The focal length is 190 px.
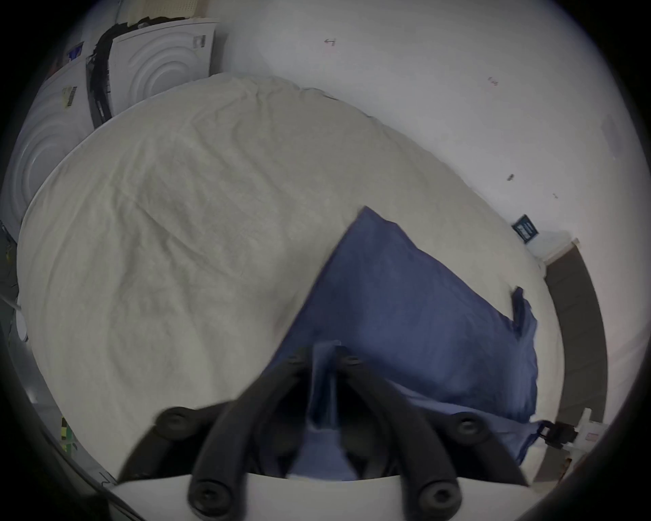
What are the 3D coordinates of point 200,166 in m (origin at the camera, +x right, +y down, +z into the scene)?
(-0.184, -0.140, 0.223)

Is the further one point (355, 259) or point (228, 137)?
point (228, 137)

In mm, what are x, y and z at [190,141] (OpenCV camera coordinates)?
(-238, -212, 243)

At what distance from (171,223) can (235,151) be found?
0.530 ft

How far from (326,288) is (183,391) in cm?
17.3

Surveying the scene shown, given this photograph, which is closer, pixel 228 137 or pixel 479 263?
pixel 228 137

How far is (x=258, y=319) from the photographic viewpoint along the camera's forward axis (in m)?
0.164

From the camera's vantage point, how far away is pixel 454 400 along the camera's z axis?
6.87 inches

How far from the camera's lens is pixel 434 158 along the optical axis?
597mm

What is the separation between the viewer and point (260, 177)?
24.5 cm

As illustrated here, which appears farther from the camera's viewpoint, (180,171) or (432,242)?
(432,242)

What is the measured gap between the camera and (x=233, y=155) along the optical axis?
0.252m

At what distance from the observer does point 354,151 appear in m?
0.377

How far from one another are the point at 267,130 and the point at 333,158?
14.9 centimetres

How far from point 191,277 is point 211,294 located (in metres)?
0.029

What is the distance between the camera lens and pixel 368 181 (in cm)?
32.7

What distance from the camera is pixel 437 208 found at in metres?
0.380

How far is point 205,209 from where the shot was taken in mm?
196

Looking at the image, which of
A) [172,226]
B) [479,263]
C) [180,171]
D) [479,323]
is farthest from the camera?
[479,263]

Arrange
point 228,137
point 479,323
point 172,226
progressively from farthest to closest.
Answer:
point 228,137 > point 479,323 > point 172,226

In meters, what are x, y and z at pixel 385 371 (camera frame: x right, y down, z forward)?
(0.062, 0.114, 0.173)

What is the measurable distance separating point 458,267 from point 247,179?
0.380 m

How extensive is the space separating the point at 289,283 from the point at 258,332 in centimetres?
5.7
